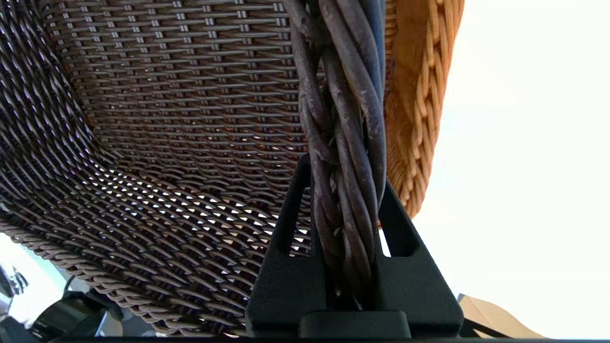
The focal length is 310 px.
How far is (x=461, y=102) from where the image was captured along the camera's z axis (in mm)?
286

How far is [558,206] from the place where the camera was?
285 millimetres

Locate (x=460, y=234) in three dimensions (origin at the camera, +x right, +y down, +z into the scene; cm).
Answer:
(16.8, 6.9, 33.4)

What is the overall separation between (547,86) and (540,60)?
0.89 inches

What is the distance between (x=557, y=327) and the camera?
12.62 inches

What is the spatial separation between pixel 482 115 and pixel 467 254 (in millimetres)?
155

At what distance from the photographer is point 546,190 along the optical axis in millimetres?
284

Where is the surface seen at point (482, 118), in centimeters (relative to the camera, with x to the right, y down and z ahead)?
(16.3, -4.9, 28.3)

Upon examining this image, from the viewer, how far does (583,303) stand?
308mm

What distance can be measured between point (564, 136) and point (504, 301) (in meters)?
0.19

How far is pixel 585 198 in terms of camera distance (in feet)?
0.90

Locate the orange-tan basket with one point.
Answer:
[420, 95]

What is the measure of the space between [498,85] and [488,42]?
3.9 cm

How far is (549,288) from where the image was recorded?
0.32m

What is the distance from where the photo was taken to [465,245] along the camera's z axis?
335 millimetres
